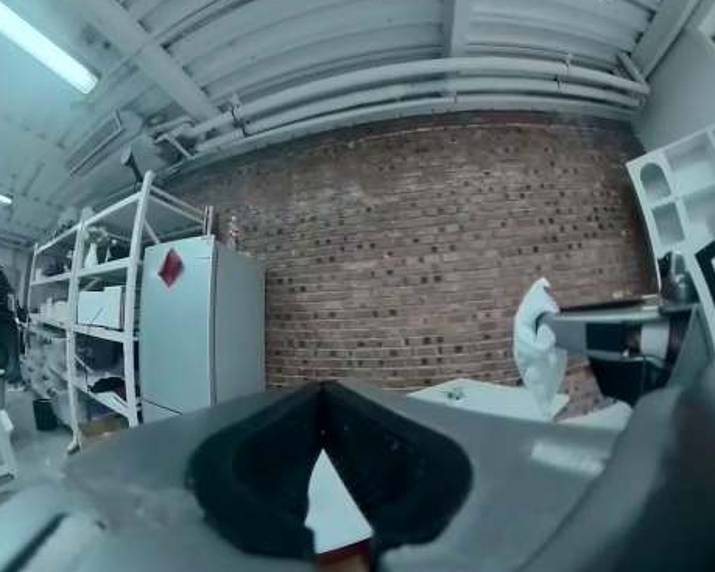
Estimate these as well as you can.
Depth of point (468, 145) from the viewer? Answer in m. Tell me briefly. Depth: 1.35 meters.
Estimate how far from the lens point (117, 167) is. Answer in m. Tell me briefly. About 1.33 meters.
Which of these two is further from the camera: point (220, 60), point (365, 67)? Tell me briefly. I'd go with point (365, 67).
Can you measure point (485, 228) to point (117, 167)? Answer in m. Tell me briefly. ~3.08 meters
What's the z-distance of point (485, 228) from the camera? Answer in m. Tell me briefly. Around 1.31 meters.
Does point (257, 112) lie beyond 0.5 meters of the camera? Yes
How far away from the viewer does point (524, 268) sit? Answer in m. Tell me briefly. The camera is 1.26 meters from point (524, 268).
